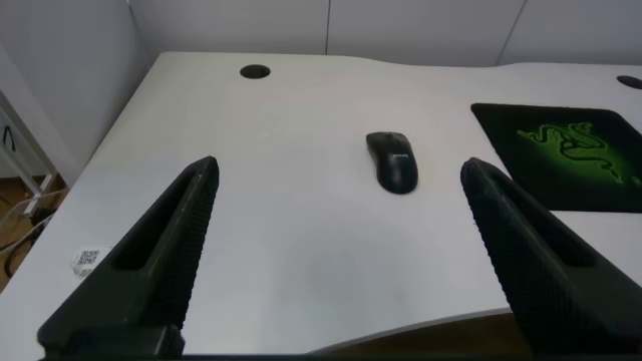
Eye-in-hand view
Euclidean distance the surface at x=478, y=308 to the mouse located at x=392, y=159: 8 inches
range to the mouse located at x=392, y=159: 16 inches
the surface at x=159, y=39 depth value: 27 inches
